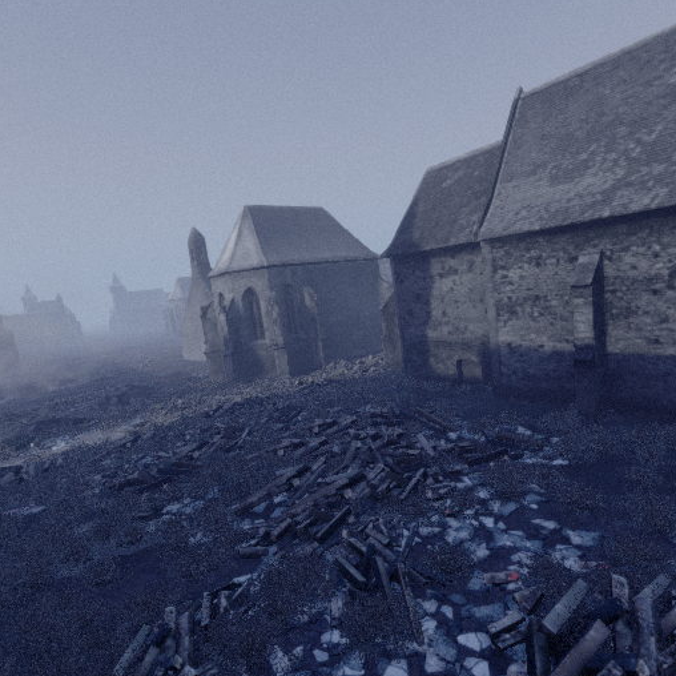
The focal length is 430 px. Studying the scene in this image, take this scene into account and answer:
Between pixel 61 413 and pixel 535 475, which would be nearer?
pixel 535 475

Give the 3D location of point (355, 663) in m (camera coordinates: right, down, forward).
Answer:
(0.28, 4.87, 6.43)

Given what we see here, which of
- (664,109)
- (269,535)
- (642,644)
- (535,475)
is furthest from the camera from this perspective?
(664,109)

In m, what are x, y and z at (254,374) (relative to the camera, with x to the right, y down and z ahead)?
(-5.57, 2.45, 29.16)

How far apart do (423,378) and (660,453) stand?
1236 cm

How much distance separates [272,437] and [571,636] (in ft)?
41.1

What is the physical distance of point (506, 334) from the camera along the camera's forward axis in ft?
57.9

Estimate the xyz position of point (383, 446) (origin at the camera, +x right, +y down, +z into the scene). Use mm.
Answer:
(1517, 3523, 13852)

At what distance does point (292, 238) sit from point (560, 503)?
2540 cm

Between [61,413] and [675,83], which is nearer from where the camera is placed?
[675,83]

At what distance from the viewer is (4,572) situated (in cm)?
989

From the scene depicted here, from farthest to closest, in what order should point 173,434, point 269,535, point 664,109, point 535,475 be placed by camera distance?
point 173,434 → point 664,109 → point 535,475 → point 269,535

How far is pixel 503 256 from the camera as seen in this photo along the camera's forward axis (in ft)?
56.2

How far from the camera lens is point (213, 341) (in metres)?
30.9

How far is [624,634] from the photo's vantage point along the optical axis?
5.81 meters

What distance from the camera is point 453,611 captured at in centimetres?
720

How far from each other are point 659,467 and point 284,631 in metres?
9.91

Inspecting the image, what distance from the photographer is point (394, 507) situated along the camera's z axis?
10.4m

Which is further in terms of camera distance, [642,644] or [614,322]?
[614,322]

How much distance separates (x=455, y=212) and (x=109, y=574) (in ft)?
61.7

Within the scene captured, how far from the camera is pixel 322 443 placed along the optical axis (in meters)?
14.8

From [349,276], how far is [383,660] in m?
27.6

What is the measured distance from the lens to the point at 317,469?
42.0ft
